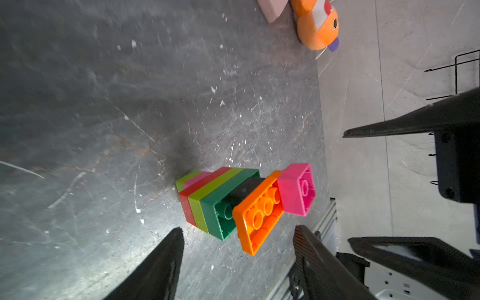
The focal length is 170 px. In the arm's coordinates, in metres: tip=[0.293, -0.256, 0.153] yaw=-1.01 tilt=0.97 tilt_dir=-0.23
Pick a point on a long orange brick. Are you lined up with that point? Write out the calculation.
Long orange brick: at (259, 215)
Spot straight below the gripper: (150, 205)
Error right in the image ≈ 0.034 m
Error up in the image ≈ 0.005 m, after correcting for the viewing angle (in raw pixels, the point is below the landing spot)
Image right, in the arm's axes = (cos(yaw), sin(yaw)) = (cos(-1.01), sin(-1.01)) = (0.532, -0.847)
Image up, in the arm's axes = (-sin(yaw), cos(yaw)) = (0.847, 0.532)
Move = error right * image right + error up * image up = 0.034 * (0.532, -0.847) + 0.005 * (0.847, 0.532) = (0.022, -0.026) m
Goal = tip + move = (0.293, -0.256) + (0.022, -0.026) = (0.315, -0.282) m
Length of the move = sqrt(0.022^2 + (-0.026)^2) = 0.034 m
Lined up (within 0.02 m)? 0.034 >= 0.02, so no
